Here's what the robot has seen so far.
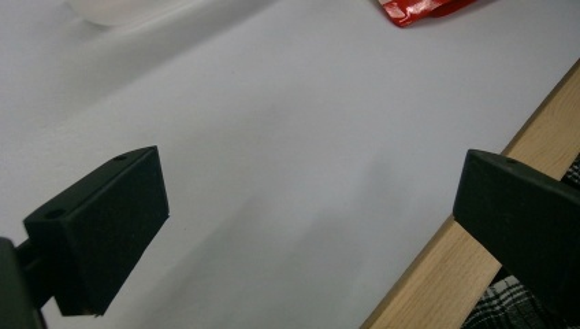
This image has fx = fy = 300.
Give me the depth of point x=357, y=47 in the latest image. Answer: 18.3 centimetres
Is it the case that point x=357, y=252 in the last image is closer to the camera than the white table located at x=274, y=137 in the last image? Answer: yes
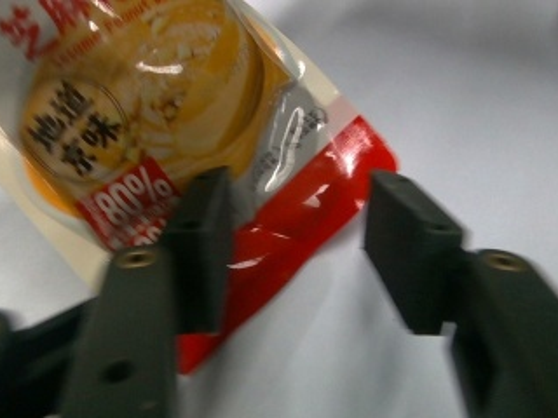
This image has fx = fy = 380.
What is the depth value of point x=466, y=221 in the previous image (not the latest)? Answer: 8.3 centimetres
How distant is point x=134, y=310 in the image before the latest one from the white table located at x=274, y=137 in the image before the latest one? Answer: 9.4 centimetres
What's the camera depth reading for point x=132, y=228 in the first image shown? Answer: 7.2 centimetres
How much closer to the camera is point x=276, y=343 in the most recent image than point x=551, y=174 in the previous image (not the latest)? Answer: 3.4 centimetres
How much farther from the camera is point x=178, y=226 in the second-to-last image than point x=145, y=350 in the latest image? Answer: 7.8 centimetres
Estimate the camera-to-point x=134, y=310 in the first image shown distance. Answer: 11.3 centimetres
